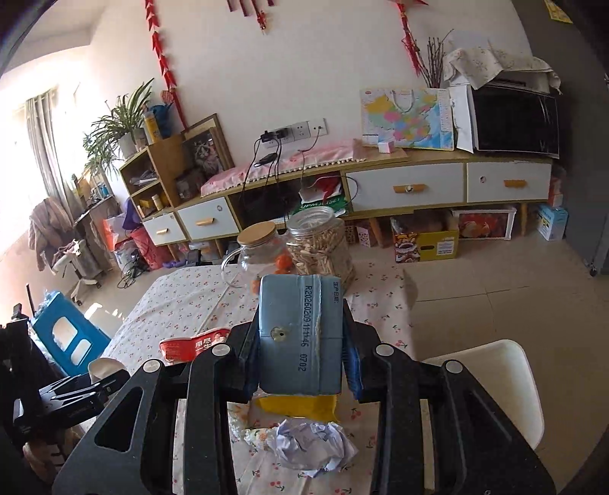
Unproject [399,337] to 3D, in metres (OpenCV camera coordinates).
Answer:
(0.146, 0.137, 0.322)

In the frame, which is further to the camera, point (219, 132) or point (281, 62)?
point (219, 132)

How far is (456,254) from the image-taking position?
83.6 centimetres

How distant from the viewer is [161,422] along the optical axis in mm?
45

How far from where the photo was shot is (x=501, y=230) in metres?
0.788

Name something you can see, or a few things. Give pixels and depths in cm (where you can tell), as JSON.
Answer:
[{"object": "pale blue milk carton", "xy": [300, 335], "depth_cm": 9.0}, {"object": "white chair", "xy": [495, 380]}]

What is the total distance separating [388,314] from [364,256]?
26.79 inches

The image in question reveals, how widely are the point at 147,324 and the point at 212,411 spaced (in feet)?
2.038

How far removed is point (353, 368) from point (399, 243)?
2.861 feet

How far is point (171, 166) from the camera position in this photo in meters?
1.133

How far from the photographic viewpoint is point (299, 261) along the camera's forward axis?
1.359ft

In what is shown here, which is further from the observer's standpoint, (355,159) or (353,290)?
(355,159)

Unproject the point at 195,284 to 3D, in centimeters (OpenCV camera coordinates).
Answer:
(-30.2, 9.9, 59.8)

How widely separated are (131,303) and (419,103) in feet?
6.579

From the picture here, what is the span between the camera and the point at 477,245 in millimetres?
837

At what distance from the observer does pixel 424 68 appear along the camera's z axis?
681mm

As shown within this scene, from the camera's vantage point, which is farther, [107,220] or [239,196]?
[107,220]

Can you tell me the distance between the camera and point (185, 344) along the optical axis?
0.364 m
